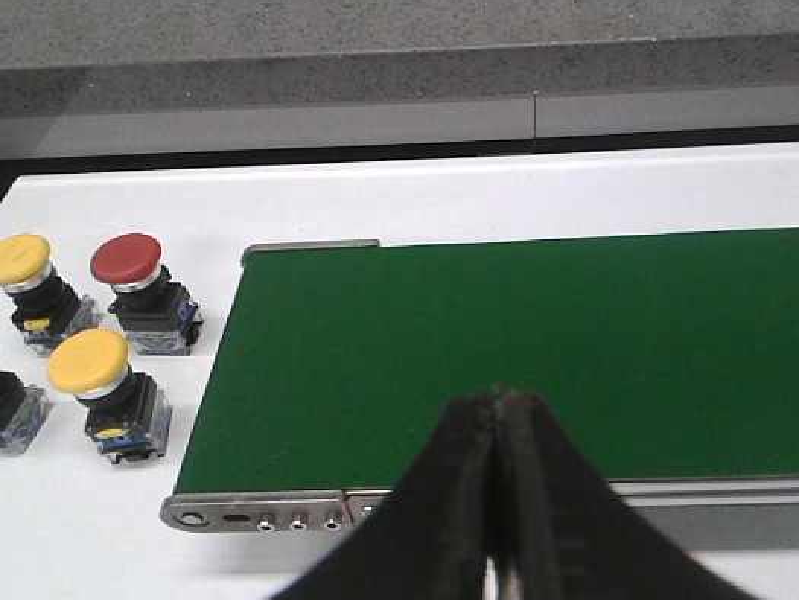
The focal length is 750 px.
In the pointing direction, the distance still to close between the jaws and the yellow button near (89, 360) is 23.7 centimetres.
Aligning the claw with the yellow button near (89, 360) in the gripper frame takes 19.1 centimetres to the left and 9.6 centimetres down.
